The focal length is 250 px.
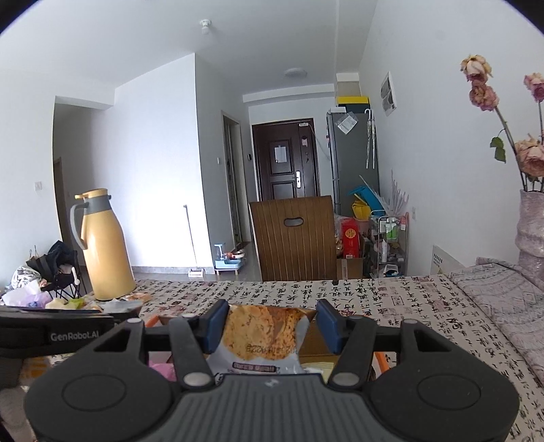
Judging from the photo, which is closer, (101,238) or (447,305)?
(447,305)

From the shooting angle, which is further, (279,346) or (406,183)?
(406,183)

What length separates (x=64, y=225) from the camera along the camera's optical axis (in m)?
3.10

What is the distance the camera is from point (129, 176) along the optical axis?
276.5 centimetres

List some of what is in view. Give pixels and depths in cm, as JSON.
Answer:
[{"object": "box", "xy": [383, 360], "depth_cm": 22.7}, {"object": "cracker packet", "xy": [264, 337], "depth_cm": 11.4}]

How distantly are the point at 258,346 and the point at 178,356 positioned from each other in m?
0.05

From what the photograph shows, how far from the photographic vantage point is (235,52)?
236.0 centimetres

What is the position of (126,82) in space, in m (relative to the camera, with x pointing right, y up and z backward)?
(-1.965, 2.190, -2.447)

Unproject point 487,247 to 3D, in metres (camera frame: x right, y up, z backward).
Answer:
(0.844, -0.006, -0.732)

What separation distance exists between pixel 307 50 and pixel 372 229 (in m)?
2.33

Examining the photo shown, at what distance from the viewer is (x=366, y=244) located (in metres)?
1.98

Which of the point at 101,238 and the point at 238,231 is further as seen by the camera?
the point at 238,231

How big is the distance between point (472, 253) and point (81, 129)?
458.4cm

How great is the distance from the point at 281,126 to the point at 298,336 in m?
4.76

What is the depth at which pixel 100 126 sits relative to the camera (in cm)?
265.9

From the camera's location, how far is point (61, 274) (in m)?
1.66

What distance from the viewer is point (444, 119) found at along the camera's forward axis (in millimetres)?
941

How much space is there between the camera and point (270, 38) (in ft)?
6.89
